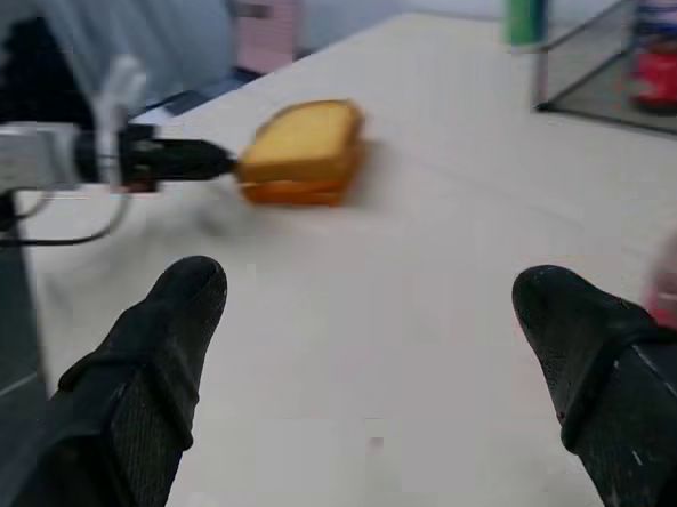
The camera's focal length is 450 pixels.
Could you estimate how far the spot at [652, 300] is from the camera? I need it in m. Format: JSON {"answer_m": 0.230}
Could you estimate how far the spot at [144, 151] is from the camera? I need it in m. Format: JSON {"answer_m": 0.399}
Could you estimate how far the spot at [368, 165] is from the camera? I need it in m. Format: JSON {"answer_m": 0.482}
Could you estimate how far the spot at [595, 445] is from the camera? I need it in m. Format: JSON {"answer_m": 0.076}
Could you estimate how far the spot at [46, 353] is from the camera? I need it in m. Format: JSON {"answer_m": 0.367}
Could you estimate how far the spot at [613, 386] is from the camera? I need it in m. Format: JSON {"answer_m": 0.071}
